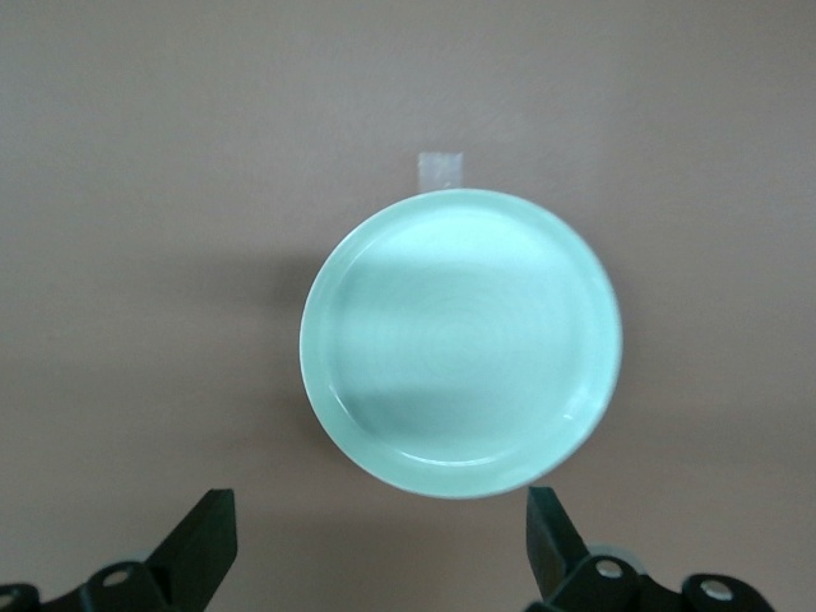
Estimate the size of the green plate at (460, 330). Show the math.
Physical size ~ 18.7 cm
Opposite edges: (305, 382), (616, 304)
Size in pixels = sqrt((616 - 305)**2 + (382 - 304)**2) = 321 px
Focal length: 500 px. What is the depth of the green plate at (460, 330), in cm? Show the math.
Depth = focal length * physical size / size in pixels = 500 * 18.7 / 321 = 29.1 cm
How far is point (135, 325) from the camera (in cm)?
29.4
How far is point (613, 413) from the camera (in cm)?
31.5
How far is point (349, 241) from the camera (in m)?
0.28
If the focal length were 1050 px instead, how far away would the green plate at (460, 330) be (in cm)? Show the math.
Depth = focal length * physical size / size in pixels = 1050 * 18.7 / 321 = 61.2 cm
